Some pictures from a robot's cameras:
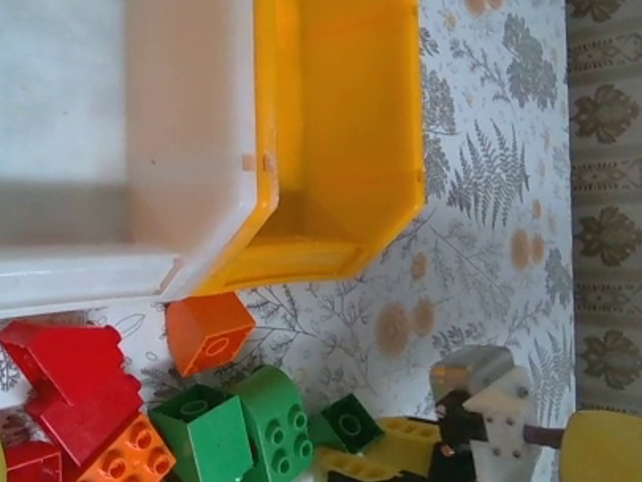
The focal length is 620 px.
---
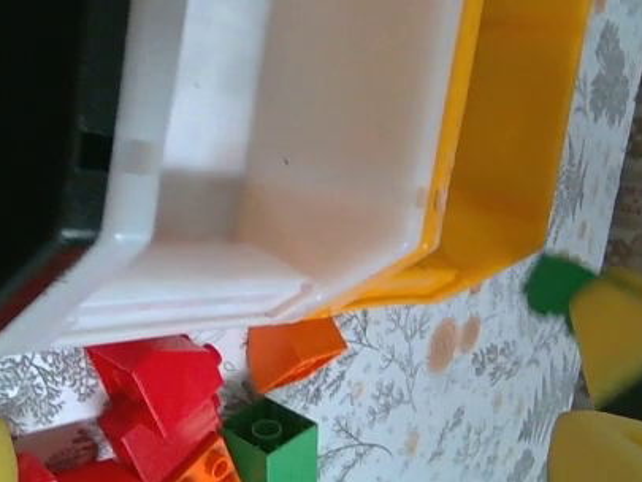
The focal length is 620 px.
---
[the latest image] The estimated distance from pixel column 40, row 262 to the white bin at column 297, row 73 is 143 mm.
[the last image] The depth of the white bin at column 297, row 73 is 233 mm.
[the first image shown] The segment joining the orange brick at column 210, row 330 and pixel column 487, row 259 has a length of 334 mm.
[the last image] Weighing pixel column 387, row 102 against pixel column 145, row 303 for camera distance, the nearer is pixel column 145, row 303.
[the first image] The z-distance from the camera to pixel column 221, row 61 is 243 mm.
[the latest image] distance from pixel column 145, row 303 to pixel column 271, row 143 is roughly 95 mm
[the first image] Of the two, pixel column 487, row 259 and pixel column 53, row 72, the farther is pixel column 487, row 259.
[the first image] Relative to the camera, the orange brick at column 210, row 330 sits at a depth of 284 mm.
